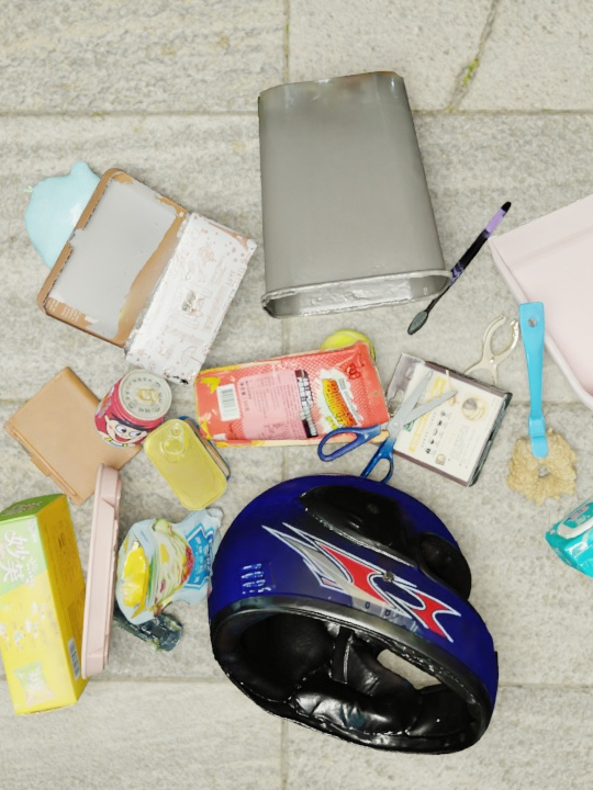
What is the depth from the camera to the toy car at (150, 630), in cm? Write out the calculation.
Opposite edges: (113, 618), (182, 632)
True span parallel to the image plane ≈ 8.3 cm
Span in the image = sqrt((182 - 113)^2 + (632 - 618)^2) = 70 px
Focal length ≈ 1010 px
Depth = focal length * true span / span in the image = 1010 * 8.3 / 70 = 119.8 cm
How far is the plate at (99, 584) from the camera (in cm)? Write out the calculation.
Opposite edges: (108, 465), (93, 676)
True span parallel to the image plane ≈ 22.7 cm
Span in the image = sqrt((108 - 93)^2 + (676 - 465)^2) = 212 px
Depth = focal length * true span / span in the image = 1010 * 22.7 / 212 = 108.1 cm
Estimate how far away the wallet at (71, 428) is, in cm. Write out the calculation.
Opposite edges: (43, 386), (119, 469)
True span parallel to the image plane ≈ 13.1 cm
Span in the image = sqrt((119 - 43)^2 + (469 - 386)^2) = 113 px
Depth = focal length * true span / span in the image = 1010 * 13.1 / 113 = 117.1 cm
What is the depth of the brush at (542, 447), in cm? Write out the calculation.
Opposite edges: (542, 304), (534, 503)
True span parallel to the image plane ≈ 21.8 cm
Span in the image = sqrt((542 - 534)^2 + (503 - 304)^2) = 199 px
Depth = focal length * true span / span in the image = 1010 * 21.8 / 199 = 110.6 cm
